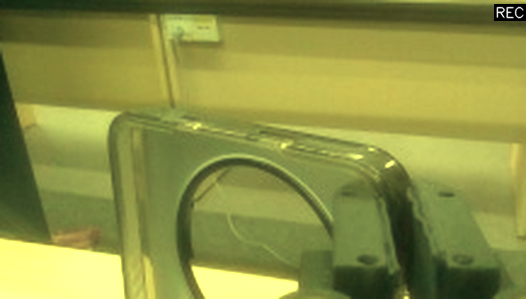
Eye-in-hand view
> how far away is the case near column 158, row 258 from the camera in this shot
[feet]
0.6 ft
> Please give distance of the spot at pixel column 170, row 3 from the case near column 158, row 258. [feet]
3.8 ft
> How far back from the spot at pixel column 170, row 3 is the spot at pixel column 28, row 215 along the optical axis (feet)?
1.1 ft
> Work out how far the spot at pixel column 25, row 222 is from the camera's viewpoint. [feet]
5.2 ft
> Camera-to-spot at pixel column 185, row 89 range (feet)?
6.0 ft
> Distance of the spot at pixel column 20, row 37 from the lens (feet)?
6.5 ft
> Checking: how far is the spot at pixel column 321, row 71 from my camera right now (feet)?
5.4 ft
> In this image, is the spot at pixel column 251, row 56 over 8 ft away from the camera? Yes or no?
No
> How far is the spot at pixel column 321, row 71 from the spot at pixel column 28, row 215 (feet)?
3.1 ft
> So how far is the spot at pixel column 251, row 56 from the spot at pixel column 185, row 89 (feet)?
0.9 ft
